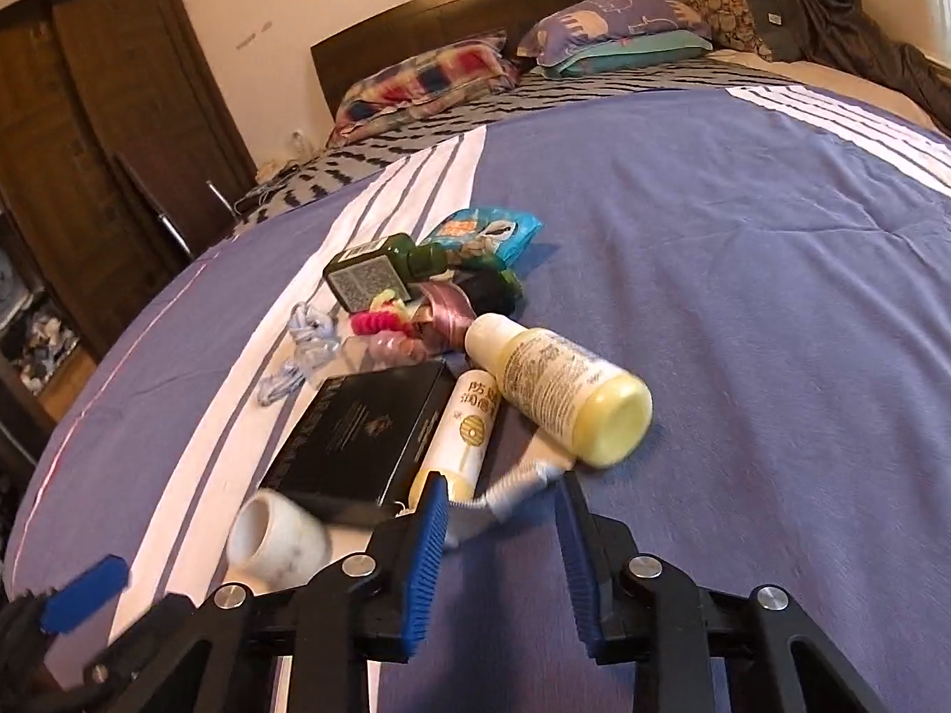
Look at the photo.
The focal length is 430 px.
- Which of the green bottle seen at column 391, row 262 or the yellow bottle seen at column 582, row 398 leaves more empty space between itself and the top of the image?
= the yellow bottle
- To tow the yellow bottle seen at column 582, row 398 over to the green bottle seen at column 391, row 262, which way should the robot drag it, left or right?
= left
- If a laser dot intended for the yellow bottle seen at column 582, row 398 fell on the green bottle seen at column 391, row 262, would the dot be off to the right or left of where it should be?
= left
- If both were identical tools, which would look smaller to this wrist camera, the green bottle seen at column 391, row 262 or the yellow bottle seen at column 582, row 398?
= the green bottle
